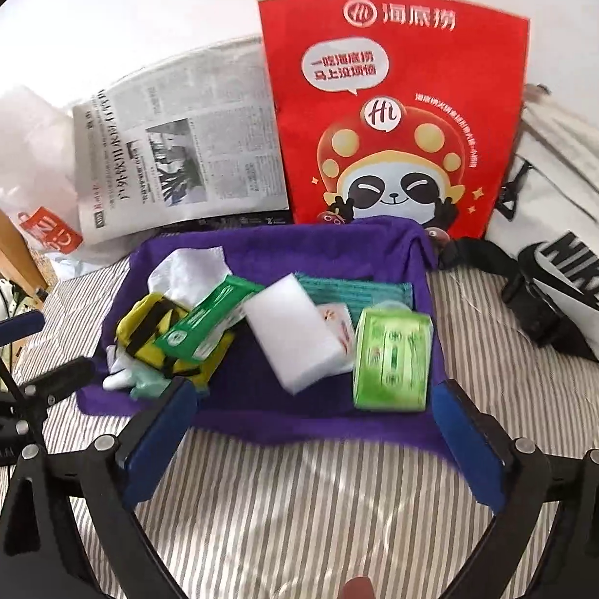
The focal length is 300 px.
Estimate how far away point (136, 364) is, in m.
0.233
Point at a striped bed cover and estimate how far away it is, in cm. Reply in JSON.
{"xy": [236, 518], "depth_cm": 18.5}
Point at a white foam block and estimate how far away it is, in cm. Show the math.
Location: (302, 349)
Endpoints: (264, 352), (321, 316)
Apparent size = √((321 − 264)² + (352 − 316)²) = 67 px
True size ≈ 5.1 cm
Depth = focal length × true size ÷ apparent size = 300 × 5.1 ÷ 67 = 22.8 cm
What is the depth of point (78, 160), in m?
0.258
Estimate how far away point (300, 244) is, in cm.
32.4
